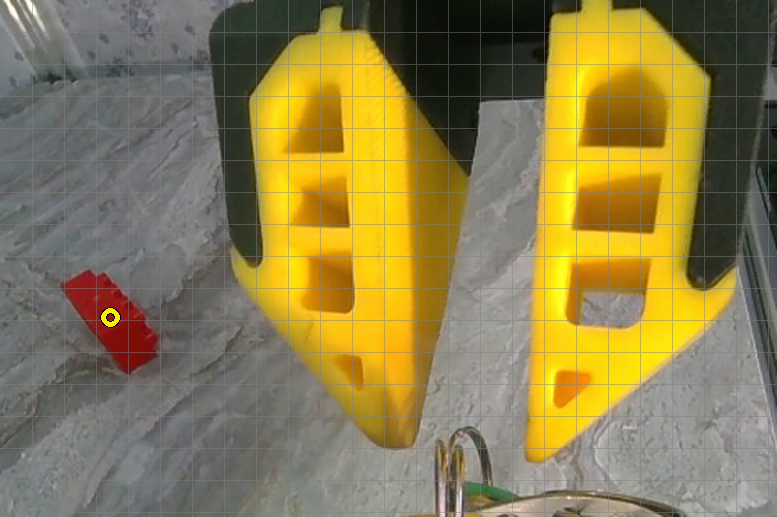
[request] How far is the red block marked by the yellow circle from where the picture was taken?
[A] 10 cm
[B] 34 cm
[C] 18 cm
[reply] [B] 34 cm
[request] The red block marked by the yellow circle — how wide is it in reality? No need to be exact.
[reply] 3 cm
